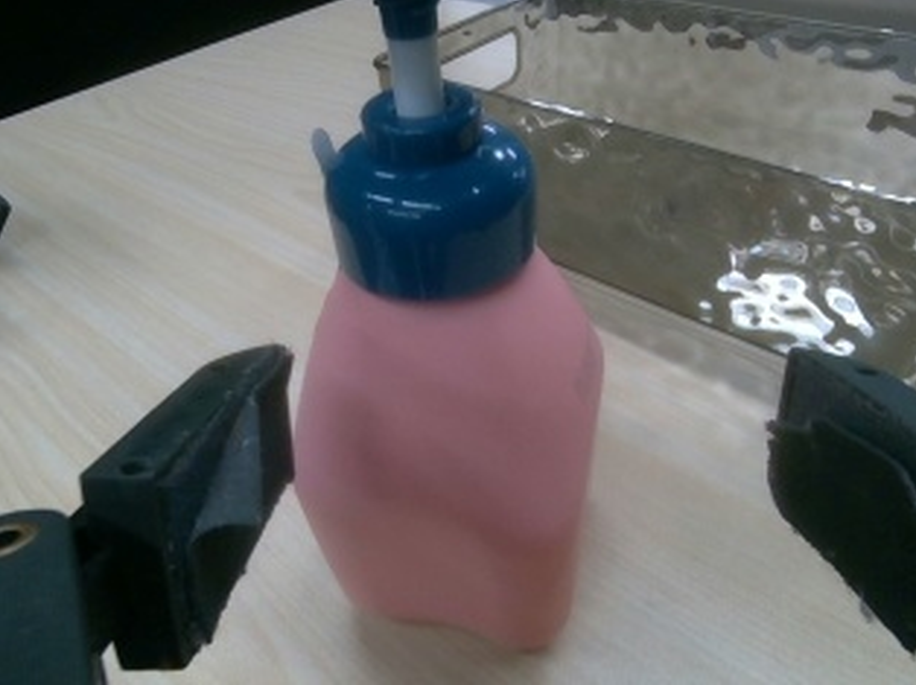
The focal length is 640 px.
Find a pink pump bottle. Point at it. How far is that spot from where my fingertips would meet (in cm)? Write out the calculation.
Where the fingertips would meet: pixel (522, 371), depth ≈ 11.2 cm
Pink pump bottle: pixel (453, 371), depth ≈ 11.5 cm
Forward = object depth − fingertip depth = 11.5 − 11.2 = 0.3 cm
Right of the fingertips ≈ -1.2 cm
Down from the fingertips ≈ 0.0 cm
Total distance = √(forward² + right² + down²) = √(0.3² + (-1.2)² + 0.0²) = 1.2 cm
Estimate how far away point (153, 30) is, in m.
1.087
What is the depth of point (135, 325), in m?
0.289
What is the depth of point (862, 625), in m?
0.174
